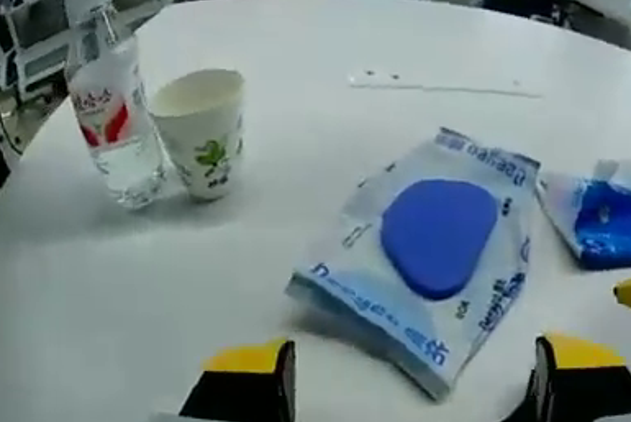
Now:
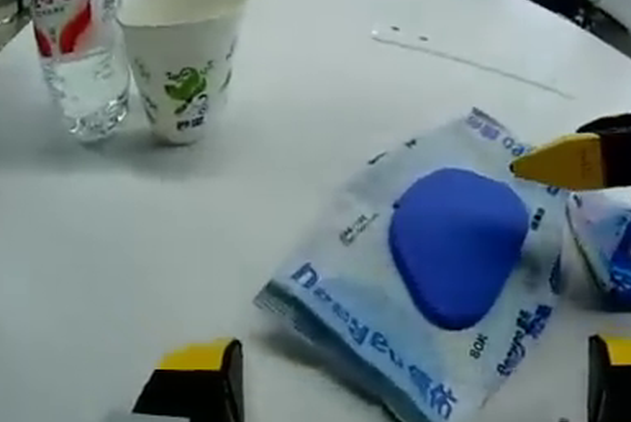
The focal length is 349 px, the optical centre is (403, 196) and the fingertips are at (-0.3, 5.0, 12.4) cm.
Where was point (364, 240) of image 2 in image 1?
[361, 243]
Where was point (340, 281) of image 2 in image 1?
[345, 273]
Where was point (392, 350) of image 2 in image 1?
[389, 315]
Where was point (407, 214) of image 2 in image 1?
[393, 221]
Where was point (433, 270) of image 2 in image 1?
[418, 258]
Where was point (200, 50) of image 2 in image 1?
[217, 127]
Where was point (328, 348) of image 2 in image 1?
[342, 320]
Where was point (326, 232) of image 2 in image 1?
[331, 241]
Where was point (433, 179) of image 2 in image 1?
[412, 191]
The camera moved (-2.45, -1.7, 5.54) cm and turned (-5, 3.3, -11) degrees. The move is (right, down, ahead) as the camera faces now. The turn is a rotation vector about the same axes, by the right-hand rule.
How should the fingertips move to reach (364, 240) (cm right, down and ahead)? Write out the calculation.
In image 1: (361, 243)
Lens distortion: small
With the camera's turn undone = (361, 243) rotated by (5, -3.3, 11) degrees = (336, 202)
Shift in y = 202 - 240 = -38 px
Pixels from centre = 202 - 196 = 6 px
Depth = (focal length * move down - pixels from centre * move ahead) / shift = (349 * (-1.7) - 6 * 5.54) / (-38) = (-593.3 - 33.24) / (-38) = -626.54 / (-38) = 16.5 cm
Right of the camera = (x - centre x) * depth / focal length = (364 - 403) * 16.5 / 349 = -1.8 cm
Down from the camera = (y - centre y) * depth / focal length = (240 - 196) * 16.5 / 349 = 2.1 cm
From the fingertips = (right, down, depth) - fingertips = (-1.8, 2.1, 16.5) - (-0.3, 5.0, 12.4) = (-1.5, -2.9, 4.1) cm
Would the fingertips close on that exact spot? no
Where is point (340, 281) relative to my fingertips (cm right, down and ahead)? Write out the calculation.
In image 1: (345, 273)
Lens distortion: small
With the camera's turn undone = (345, 273) rotated by (5, -3.3, 11) degrees = (314, 228)
Shift in y = 228 - 281 = -53 px
Pixels from centre = 228 - 196 = 32 px
Depth = (focal length * move down - pixels from centre * move ahead) / shift = (349 * (-1.7) - 32 * 5.54) / (-53) = (-593.3 - 177.28) / (-53) = -770.58 / (-53) = 14.5 cm
Right of the camera ~ -2.7 cm
Down from the camera ~ 3.7 cm
From the fingertips = (right, down, depth) - fingertips = (-2.7, 3.7, 14.5) - (-0.3, 5.0, 12.4) = (-2.4, -1.3, 2.1) cm
Would the fingertips close on that exact spot? no
